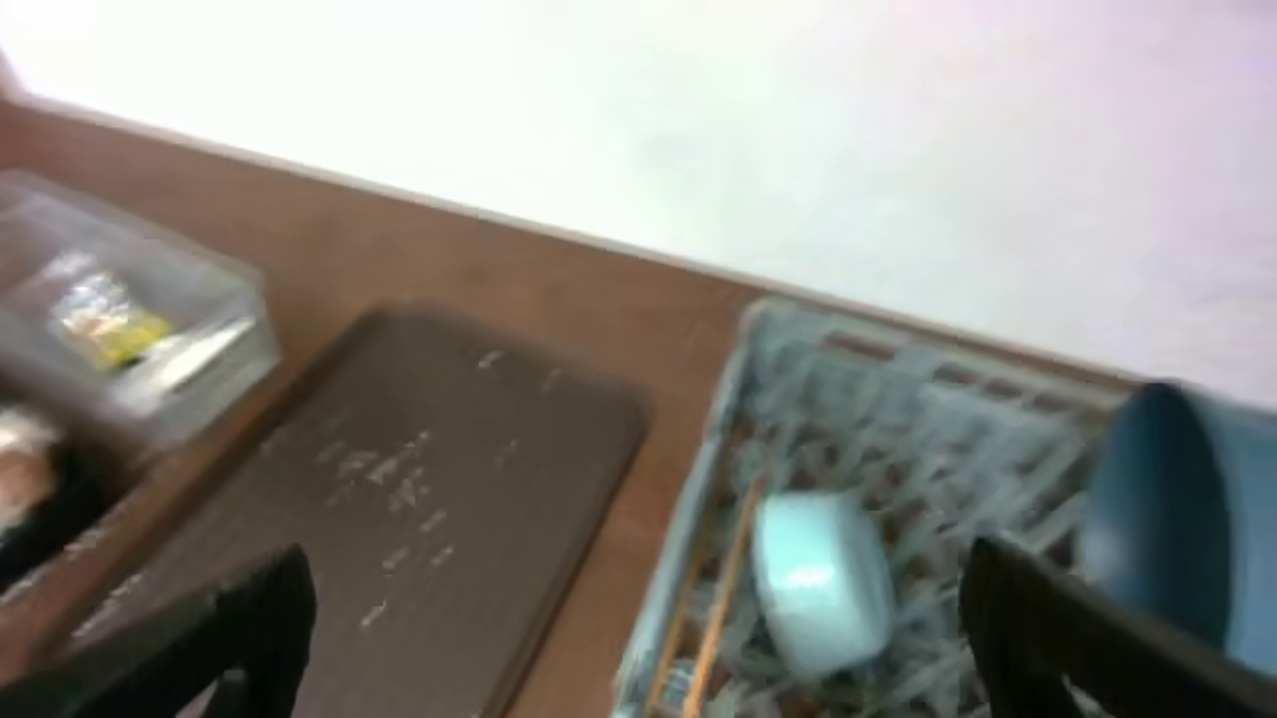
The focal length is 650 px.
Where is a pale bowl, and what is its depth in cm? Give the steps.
Pixel: (819, 579)
Edge pixels: (795, 491), (849, 666)
Span in pixels = √((849 - 795)² + (666 - 491)²) = 183 px
Physical span ≈ 10.8 cm
Depth = focal length × physical span / span in pixels = 650 × 10.8 / 183 = 38.4 cm
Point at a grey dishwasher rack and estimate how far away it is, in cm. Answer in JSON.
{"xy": [938, 429], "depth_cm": 57.1}
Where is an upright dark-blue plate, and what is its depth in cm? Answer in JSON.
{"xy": [1178, 529], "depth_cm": 41.3}
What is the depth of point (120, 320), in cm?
60.0
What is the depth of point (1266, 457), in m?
0.30
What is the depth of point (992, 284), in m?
0.65
